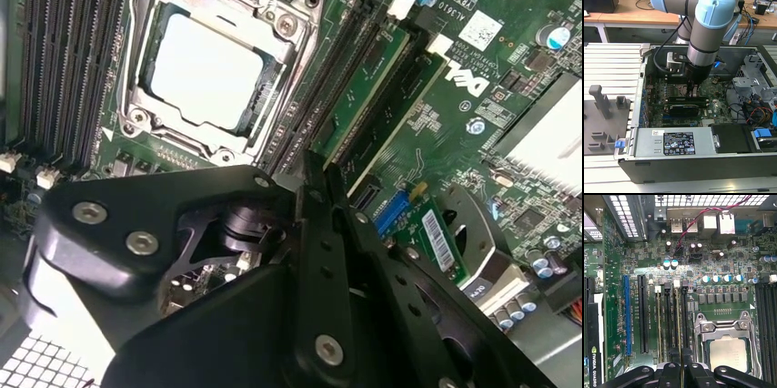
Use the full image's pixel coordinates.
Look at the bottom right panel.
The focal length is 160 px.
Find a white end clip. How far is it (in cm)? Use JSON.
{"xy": [677, 283], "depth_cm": 17.6}
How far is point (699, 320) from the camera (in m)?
0.19
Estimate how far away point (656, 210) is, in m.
0.17
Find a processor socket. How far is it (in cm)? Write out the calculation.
Pixel: (727, 353)
Edge pixels: (709, 353), (746, 353)
Size in the image = 746 − 709 = 37 px
Real size ≈ 4.4 cm
Depth = focal length × real size ÷ size in the image = 160 × 4.4 ÷ 37 = 19.0 cm
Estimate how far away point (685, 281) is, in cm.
17.7
